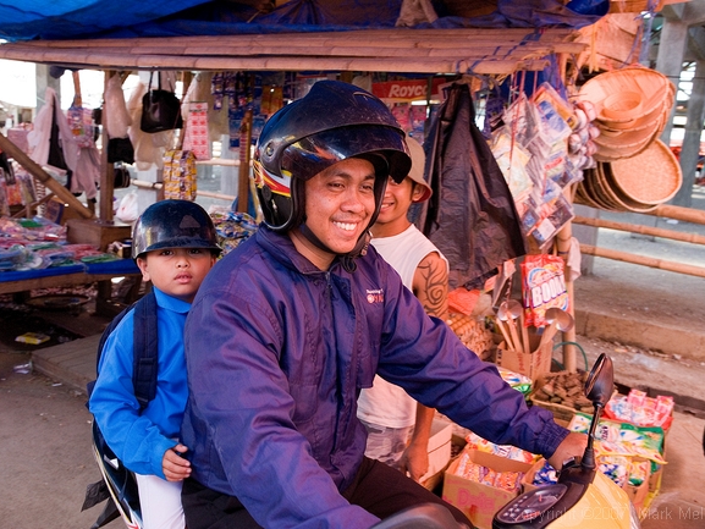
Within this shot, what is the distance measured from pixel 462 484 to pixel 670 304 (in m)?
5.81

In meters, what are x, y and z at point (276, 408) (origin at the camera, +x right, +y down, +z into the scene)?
(-0.17, 0.32, 1.39)

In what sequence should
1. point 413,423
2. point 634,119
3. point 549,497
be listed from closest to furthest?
point 549,497
point 413,423
point 634,119

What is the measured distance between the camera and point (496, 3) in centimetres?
442

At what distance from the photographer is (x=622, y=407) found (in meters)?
4.30

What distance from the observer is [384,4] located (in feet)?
15.7

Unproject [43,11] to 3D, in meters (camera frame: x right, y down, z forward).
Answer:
(-2.33, -1.90, 4.71)

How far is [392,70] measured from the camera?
9.94 ft

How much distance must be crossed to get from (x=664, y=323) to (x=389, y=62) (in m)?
5.42

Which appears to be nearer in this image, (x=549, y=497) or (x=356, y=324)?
(x=549, y=497)

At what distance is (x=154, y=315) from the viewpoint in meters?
2.21

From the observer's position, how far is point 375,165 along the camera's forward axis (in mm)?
1750

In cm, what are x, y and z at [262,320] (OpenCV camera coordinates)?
(-21, 13, 148)

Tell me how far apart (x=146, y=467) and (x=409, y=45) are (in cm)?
263

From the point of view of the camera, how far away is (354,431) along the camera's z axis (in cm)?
181

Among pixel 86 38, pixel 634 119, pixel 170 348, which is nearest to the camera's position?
pixel 170 348

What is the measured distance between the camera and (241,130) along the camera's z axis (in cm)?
614

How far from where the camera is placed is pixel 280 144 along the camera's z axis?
5.10ft

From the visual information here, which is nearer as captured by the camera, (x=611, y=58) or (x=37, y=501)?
(x=37, y=501)

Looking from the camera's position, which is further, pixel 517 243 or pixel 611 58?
pixel 611 58

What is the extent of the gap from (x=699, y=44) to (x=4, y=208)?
15464 mm

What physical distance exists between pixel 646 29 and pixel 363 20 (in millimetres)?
2904

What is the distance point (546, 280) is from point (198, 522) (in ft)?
12.2
